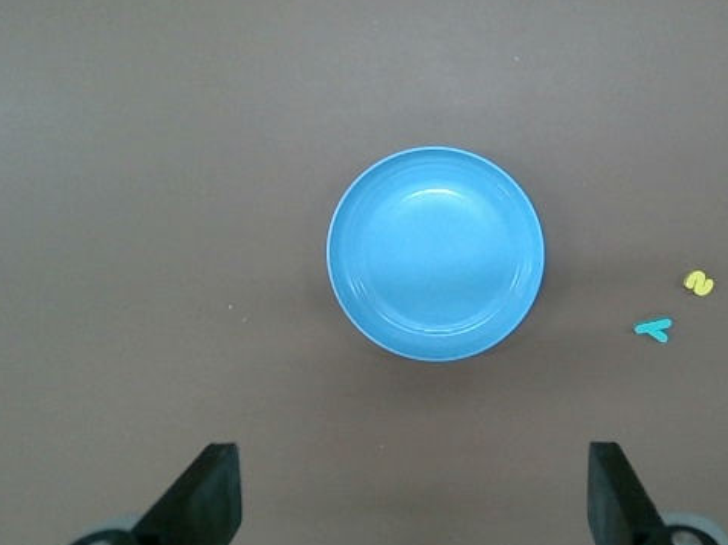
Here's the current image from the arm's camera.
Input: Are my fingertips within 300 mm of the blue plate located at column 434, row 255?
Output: no
